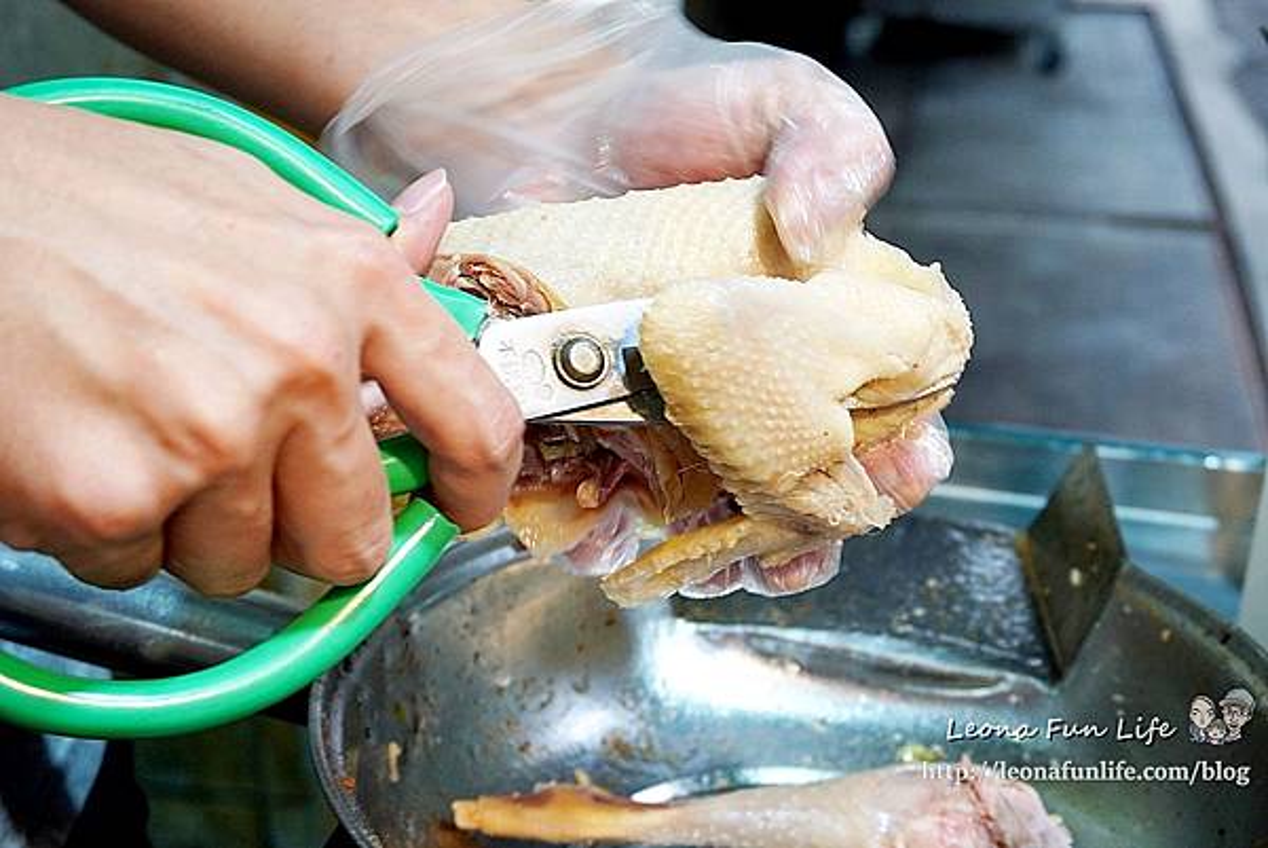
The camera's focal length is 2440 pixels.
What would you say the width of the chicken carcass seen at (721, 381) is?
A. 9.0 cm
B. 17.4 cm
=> A
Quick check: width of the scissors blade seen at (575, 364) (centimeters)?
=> 2.3 cm
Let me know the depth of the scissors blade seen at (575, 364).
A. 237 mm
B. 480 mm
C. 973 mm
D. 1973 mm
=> B
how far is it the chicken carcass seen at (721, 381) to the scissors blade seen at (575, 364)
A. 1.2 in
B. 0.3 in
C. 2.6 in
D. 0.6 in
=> A
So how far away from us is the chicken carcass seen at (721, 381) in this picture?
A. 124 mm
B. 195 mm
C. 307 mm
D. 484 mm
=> D
